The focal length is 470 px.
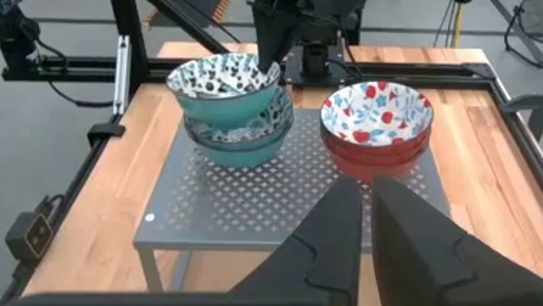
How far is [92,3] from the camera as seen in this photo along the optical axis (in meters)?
3.354

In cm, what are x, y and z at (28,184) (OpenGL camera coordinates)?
(-96.4, -12.0, -198.0)

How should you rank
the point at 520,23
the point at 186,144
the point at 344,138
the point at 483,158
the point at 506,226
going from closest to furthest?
the point at 344,138 → the point at 186,144 → the point at 506,226 → the point at 483,158 → the point at 520,23

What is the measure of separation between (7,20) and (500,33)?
115.60 inches

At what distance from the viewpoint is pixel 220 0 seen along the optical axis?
3.266 meters

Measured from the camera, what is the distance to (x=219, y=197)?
51.5 centimetres

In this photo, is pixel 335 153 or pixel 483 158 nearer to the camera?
pixel 335 153

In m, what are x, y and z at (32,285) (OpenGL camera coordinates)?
(-0.295, -0.163, -0.628)

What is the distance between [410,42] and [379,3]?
61.2 centimetres

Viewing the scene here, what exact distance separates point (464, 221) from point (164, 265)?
42.6cm

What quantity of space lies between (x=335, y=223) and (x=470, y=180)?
0.726 metres

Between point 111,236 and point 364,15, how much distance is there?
2.770 m

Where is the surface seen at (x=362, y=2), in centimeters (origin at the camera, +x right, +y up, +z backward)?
(9.4, 15.5, -46.1)

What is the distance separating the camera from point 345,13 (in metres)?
0.465

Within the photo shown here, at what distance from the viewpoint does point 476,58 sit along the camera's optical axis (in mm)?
1019

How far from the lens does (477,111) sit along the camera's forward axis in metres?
0.872

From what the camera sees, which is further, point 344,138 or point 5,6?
point 5,6

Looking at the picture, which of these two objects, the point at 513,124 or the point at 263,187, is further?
the point at 513,124

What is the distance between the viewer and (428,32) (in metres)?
2.862

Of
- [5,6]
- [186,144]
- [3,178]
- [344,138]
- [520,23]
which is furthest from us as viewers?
[520,23]

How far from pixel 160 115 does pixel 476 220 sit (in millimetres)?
581

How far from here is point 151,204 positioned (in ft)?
1.671

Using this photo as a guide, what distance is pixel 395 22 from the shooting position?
2.982m
